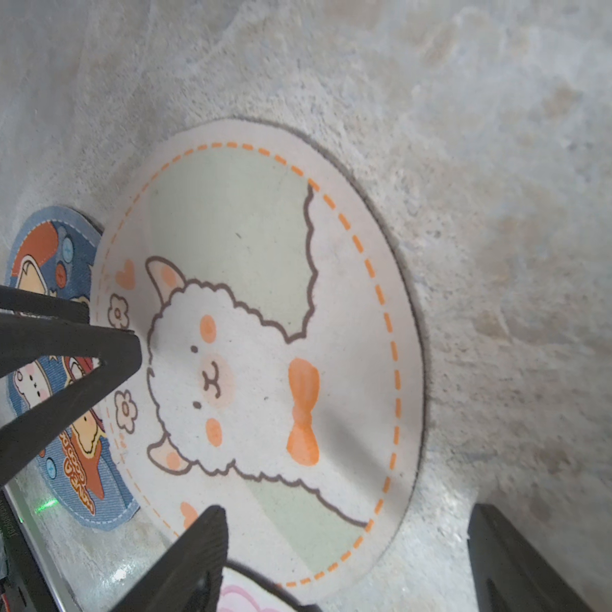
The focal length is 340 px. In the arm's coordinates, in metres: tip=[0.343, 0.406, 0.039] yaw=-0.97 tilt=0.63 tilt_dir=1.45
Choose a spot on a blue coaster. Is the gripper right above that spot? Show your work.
Blue coaster: at (54, 249)
Where the gripper would land: (380, 482)
Offset right in the picture ~ -0.211 m
Offset up in the picture ~ 0.081 m
Picture right, in the arm's axes = (cos(yaw), sin(yaw)) = (cos(-0.97), sin(-0.97)) = (0.565, -0.825)
Picture up, in the arm's axes = (-sin(yaw), cos(yaw)) = (0.825, 0.565)
Move = offset right * picture right + offset up * picture up = -0.211 * (0.565, -0.825) + 0.081 * (0.825, 0.565) = (-0.052, 0.220) m
Target = tip + move = (0.343, 0.406) + (-0.052, 0.220) = (0.291, 0.626) m
Length of the move = sqrt((-0.052)**2 + 0.220**2) = 0.226 m
Lined up (within 0.02 m)? 0.226 >= 0.02, so no
